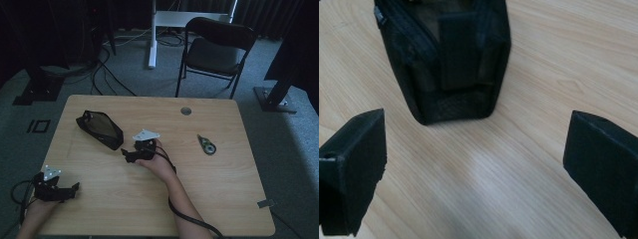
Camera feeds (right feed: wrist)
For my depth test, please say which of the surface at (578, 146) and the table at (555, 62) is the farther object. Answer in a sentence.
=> I think the table at (555, 62).
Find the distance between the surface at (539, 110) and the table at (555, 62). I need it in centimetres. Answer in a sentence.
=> I get 6cm.
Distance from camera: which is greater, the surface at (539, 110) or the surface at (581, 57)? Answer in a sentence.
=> The surface at (581, 57) is the farther one.
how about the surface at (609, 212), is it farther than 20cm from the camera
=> nope
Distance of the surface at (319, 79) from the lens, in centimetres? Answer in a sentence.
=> Its depth is about 21cm.
